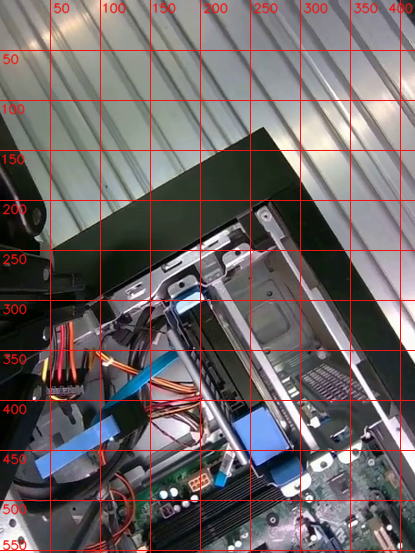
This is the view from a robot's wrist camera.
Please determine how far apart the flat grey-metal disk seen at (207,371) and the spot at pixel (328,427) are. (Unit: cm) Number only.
8.4
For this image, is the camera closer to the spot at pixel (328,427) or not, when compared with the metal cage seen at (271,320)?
Yep.
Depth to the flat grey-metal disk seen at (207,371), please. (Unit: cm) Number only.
20.8
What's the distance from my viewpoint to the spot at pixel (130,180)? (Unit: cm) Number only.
36.9
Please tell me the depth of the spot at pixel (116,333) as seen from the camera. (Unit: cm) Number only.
29.0
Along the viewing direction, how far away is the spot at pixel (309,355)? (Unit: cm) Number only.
34.2
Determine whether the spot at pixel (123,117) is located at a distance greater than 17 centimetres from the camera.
Yep.
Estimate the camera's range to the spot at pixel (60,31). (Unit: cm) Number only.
38.4
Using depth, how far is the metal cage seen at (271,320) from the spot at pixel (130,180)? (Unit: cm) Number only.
21.1
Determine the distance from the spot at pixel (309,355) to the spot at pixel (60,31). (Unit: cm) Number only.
45.0
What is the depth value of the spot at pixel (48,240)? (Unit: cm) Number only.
36.6
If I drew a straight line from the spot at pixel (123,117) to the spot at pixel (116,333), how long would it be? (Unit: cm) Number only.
24.0
